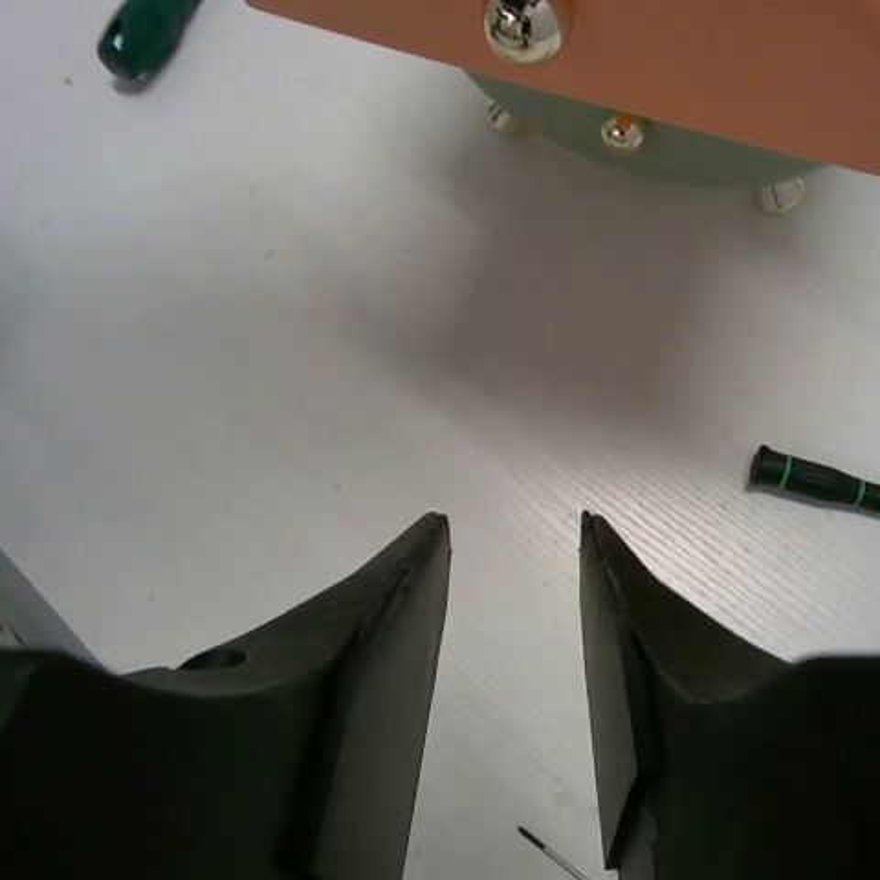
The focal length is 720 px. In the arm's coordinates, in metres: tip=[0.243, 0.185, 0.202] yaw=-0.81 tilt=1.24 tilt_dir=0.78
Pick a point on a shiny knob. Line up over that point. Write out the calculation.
Shiny knob: pixel (525, 37)
Going straight down, the gripper lands at: (555, 632)
Offset right in the image ≈ 0.003 m
Offset up in the image ≈ 0.120 m
Image right, in the arm's axes = (cos(yaw), sin(yaw)) = (cos(-0.81), sin(-0.81)) = (0.689, -0.724)
Image up, in the arm's axes = (-sin(yaw), cos(yaw)) = (0.724, 0.689)
Move = offset right · image right + offset up · image up = 0.003 · (0.689, -0.724) + 0.120 · (0.724, 0.689) = (0.089, 0.081) m
Goal = tip + move = (0.243, 0.185) + (0.089, 0.081) = (0.332, 0.266) m
Distance to move = √(0.089² + 0.081²) = 0.120 m
Already lined up (within 0.02 m)? 0.120 ≥ 0.02, so no
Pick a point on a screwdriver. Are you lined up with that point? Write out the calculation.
Screwdriver: pixel (781, 472)
Going straight down, the gripper lands at: (555, 632)
Offset right in the image ≈ 0.106 m
Offset up in the image ≈ 0.071 m
Image right, in the arm's axes = (cos(yaw), sin(yaw)) = (cos(-0.81), sin(-0.81)) = (0.689, -0.724)
Image up, in the arm's axes = (-sin(yaw), cos(yaw)) = (0.724, 0.689)
Move = offset right · image right + offset up · image up = 0.106 · (0.689, -0.724) + 0.071 · (0.724, 0.689) = (0.124, -0.028) m
Goal = tip + move = (0.243, 0.185) + (0.124, -0.028) = (0.367, 0.157) m
Distance to move = √(0.124² + (-0.028)²) = 0.127 m
Lined up (within 0.02 m)? 0.127 ≥ 0.02, so no
